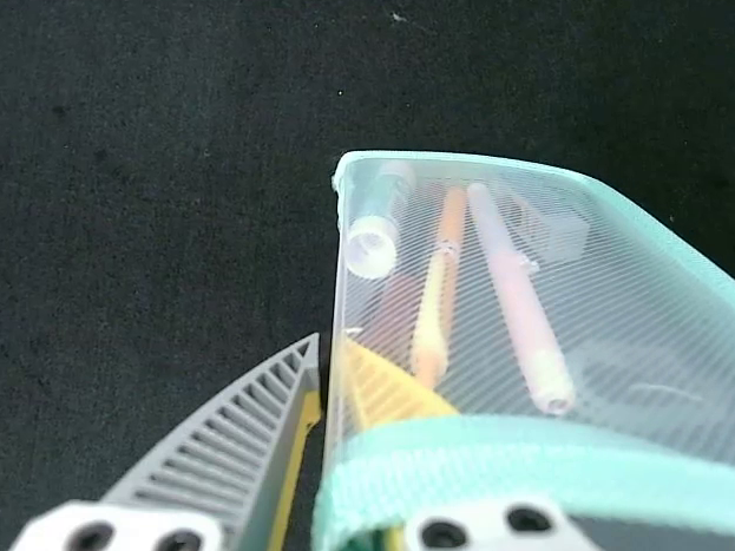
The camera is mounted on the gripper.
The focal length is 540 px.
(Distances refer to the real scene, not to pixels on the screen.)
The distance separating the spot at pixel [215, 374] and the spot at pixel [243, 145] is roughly 10.2 centimeters.
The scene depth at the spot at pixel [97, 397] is 24.0 centimeters.
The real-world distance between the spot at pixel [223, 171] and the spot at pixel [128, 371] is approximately 9.9 centimeters.
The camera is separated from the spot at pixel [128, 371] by 23.9 centimeters.
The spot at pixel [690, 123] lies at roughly 23.7 centimeters from the camera.
